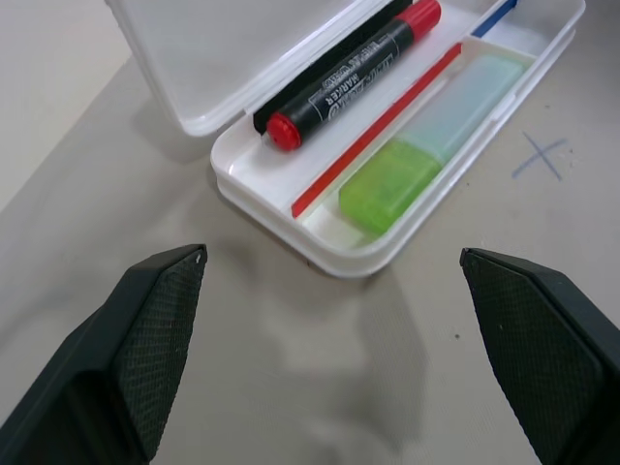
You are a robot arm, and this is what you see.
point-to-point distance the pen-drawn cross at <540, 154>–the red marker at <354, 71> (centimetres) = 9.1
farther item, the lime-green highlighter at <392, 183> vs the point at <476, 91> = point at <476, 91>
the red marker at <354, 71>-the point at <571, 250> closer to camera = point at <571, 250>
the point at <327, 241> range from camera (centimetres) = 15.6
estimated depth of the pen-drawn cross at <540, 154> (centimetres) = 16.3
